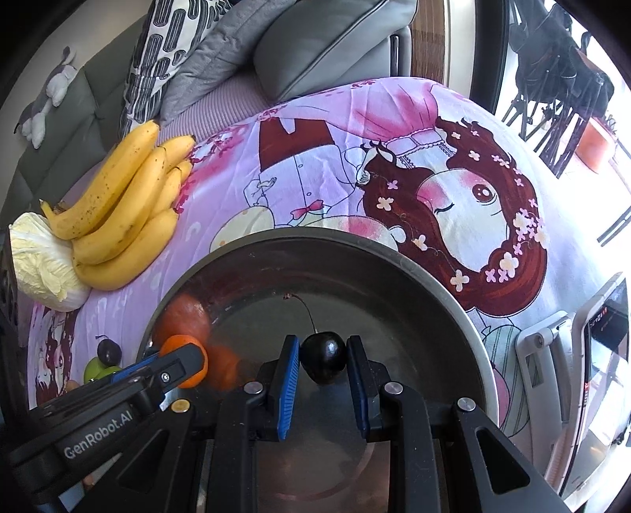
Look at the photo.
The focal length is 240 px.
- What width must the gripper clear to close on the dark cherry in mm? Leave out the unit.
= 24
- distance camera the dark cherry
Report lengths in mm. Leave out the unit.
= 112
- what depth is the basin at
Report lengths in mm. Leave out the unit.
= 125
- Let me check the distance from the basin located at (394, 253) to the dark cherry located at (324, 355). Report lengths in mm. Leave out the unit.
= 64
